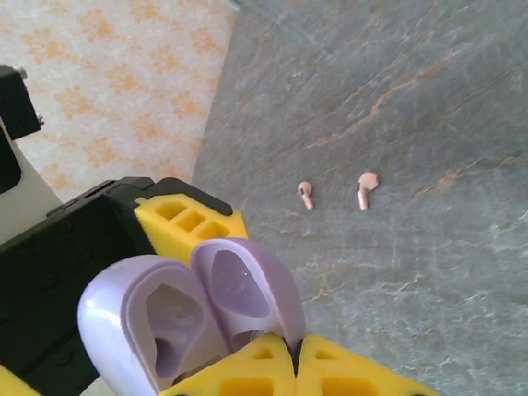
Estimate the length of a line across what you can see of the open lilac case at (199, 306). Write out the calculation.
Physical span ≈ 5.0 cm
Endpoints: (90, 357), (284, 268)
Span in pixels = √((284 − 90)² + (357 − 268)²) = 213 px
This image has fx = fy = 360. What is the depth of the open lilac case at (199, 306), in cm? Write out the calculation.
Depth = focal length × physical span / span in pixels = 360 × 5.0 / 213 = 8.5 cm
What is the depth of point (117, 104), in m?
0.68
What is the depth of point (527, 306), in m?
0.20
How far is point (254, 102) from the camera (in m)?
0.55
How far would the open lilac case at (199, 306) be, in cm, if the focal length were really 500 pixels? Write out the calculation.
Depth = focal length × physical span / span in pixels = 500 × 5.0 / 213 = 11.7 cm
